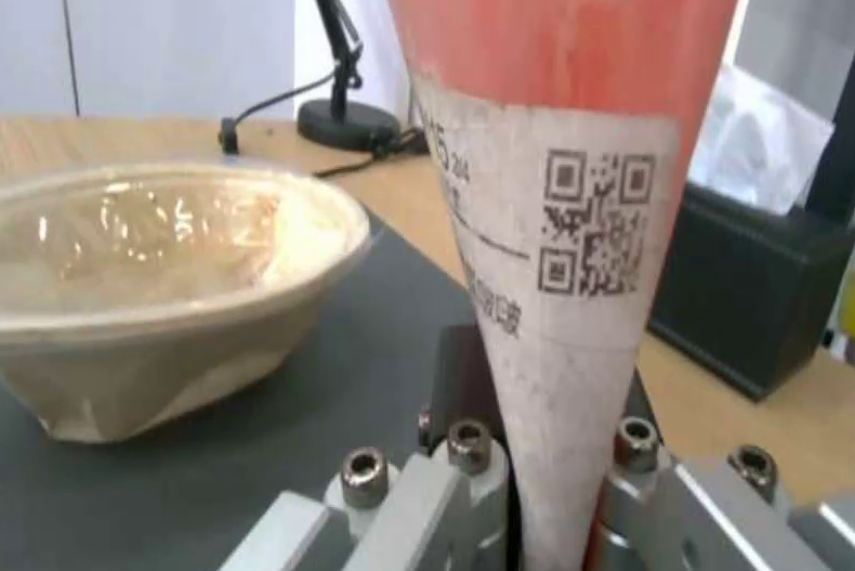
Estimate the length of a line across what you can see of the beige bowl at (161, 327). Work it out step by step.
Actual size ≈ 13.2 cm
Opposite edges: (161, 164), (161, 420)
Size in the image = 420 - 164 = 256 px
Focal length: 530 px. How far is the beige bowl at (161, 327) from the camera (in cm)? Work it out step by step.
Distance from the camera = focal length · actual size / size in the image = 530 · 13.2 / 256 = 27.3 cm
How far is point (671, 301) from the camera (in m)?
0.415
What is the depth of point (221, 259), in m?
0.310
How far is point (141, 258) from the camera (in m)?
0.289
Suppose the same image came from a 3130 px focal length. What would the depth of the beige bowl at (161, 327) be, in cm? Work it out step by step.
Distance from the camera = focal length · actual size / size in the image = 3130 · 13.2 / 256 = 161.4 cm
